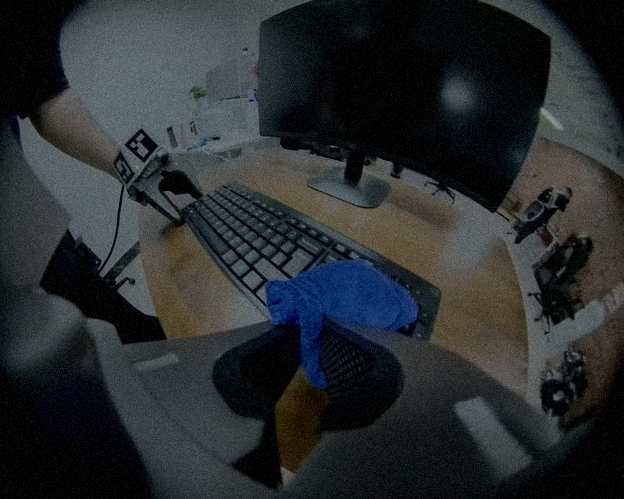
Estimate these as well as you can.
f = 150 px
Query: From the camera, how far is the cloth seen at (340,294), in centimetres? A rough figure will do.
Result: Roughly 12 cm.
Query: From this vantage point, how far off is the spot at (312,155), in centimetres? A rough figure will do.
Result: Roughly 53 cm.
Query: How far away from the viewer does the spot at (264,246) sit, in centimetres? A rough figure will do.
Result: Roughly 19 cm.
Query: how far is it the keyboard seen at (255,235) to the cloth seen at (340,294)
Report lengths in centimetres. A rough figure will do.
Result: Roughly 14 cm.
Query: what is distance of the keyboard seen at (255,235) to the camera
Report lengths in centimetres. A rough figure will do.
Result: Roughly 20 cm.
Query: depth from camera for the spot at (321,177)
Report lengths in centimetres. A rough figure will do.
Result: Roughly 36 cm.
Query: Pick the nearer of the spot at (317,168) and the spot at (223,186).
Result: The spot at (223,186).
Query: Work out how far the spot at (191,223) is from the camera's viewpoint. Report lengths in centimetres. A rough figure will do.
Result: Roughly 21 cm.
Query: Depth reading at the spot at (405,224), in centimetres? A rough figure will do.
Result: Roughly 26 cm.
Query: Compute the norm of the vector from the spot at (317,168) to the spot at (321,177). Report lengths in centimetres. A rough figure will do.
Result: Roughly 10 cm.
